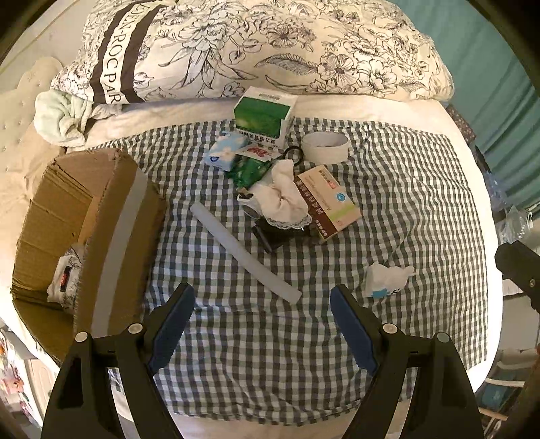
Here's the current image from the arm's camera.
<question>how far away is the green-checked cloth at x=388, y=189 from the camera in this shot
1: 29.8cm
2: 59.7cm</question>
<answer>1</answer>
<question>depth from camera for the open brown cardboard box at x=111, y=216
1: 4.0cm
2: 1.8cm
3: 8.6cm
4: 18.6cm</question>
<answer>4</answer>
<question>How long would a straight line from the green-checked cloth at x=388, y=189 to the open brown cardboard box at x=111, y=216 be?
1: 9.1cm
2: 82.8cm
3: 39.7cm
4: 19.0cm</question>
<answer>3</answer>
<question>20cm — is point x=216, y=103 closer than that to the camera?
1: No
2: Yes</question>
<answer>1</answer>
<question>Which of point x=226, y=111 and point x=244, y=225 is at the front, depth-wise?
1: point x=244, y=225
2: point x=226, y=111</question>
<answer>1</answer>
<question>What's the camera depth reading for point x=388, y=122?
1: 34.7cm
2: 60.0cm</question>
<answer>1</answer>
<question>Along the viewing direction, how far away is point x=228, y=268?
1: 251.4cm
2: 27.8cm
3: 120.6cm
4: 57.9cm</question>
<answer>2</answer>
